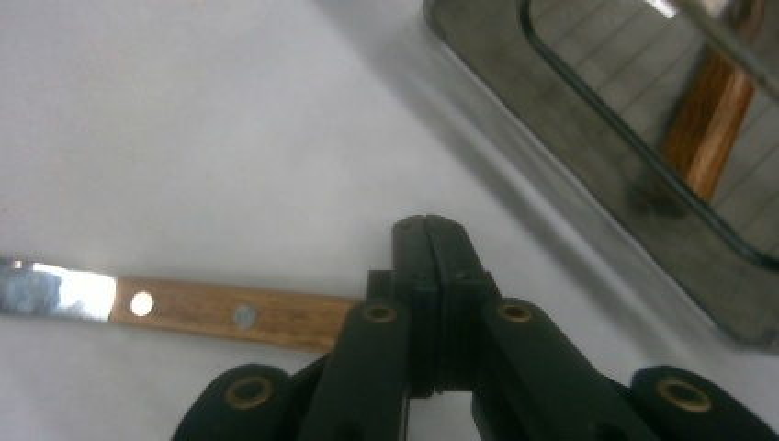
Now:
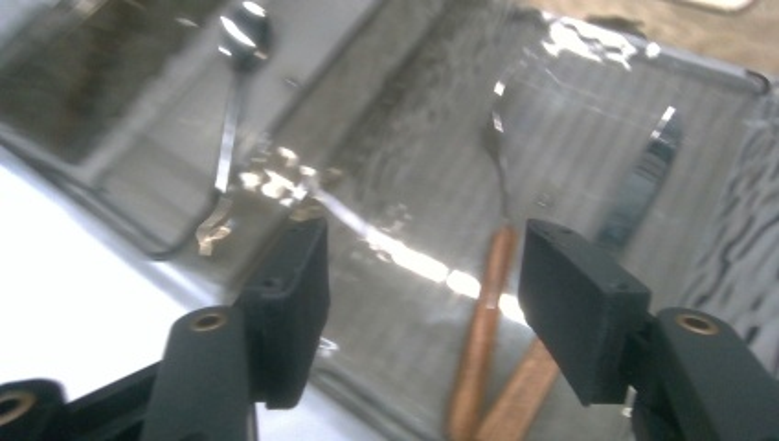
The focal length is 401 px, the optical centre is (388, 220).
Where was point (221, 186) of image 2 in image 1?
out of view
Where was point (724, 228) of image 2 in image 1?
out of view
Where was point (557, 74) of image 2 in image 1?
out of view
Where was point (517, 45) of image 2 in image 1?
out of view
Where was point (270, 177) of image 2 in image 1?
out of view
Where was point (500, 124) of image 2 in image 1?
out of view
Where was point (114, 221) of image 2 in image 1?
out of view
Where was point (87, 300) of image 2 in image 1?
out of view
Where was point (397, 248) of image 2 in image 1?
out of view
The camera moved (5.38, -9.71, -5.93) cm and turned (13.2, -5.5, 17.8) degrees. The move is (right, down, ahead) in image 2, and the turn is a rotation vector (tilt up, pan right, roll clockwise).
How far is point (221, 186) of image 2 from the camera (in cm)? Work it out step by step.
Match in image 1: out of view, so can't triangulate
Depth ≈ 24.7 cm
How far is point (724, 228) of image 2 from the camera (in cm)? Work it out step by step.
Match in image 1: out of view, so can't triangulate
Depth ≈ 18.1 cm
